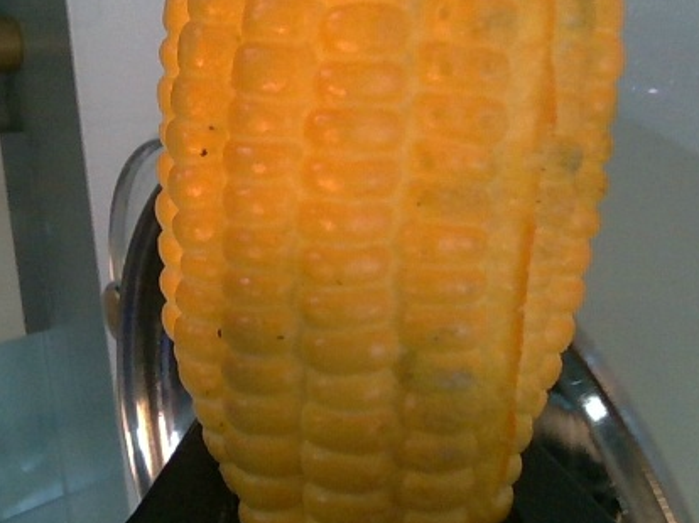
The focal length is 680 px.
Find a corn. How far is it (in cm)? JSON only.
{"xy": [389, 54], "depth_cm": 6.0}
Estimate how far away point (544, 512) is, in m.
0.07
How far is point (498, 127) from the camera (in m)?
0.06
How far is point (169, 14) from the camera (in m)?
0.07
